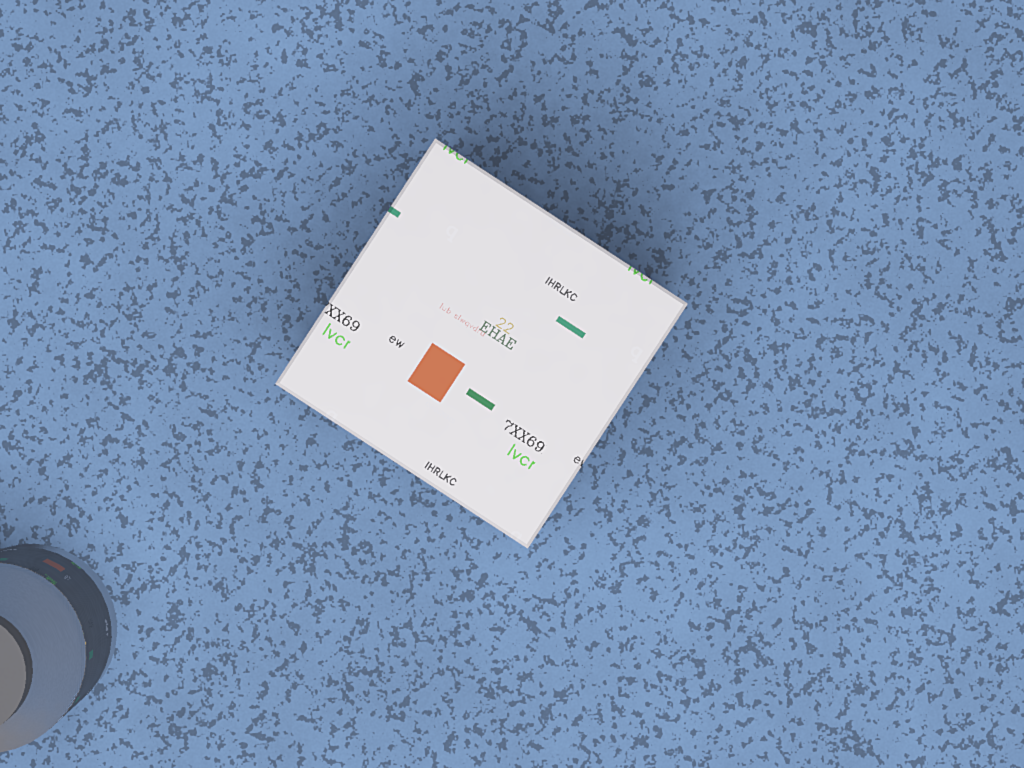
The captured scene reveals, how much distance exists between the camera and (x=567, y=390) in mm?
897

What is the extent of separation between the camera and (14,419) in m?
1.02

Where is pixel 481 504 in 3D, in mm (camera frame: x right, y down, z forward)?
(-7, 29, 897)

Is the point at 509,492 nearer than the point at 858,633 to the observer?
Yes

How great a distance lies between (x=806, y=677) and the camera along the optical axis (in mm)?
1021

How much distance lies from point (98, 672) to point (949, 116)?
27.6 centimetres

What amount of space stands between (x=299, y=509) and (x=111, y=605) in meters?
0.06

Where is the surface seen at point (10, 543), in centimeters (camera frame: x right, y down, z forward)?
(-13.7, 4.4, 102.0)

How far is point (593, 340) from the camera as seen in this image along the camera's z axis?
897 mm

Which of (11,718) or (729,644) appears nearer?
(11,718)

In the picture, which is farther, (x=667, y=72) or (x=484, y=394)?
(x=667, y=72)

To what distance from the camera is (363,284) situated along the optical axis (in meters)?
0.90

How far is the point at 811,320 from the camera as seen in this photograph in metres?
1.02

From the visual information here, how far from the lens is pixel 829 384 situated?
101.9cm

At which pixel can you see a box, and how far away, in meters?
(481, 343), 0.897 meters

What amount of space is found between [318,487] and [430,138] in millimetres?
100

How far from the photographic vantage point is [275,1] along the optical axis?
3.336ft

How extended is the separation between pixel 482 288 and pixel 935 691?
0.21 m
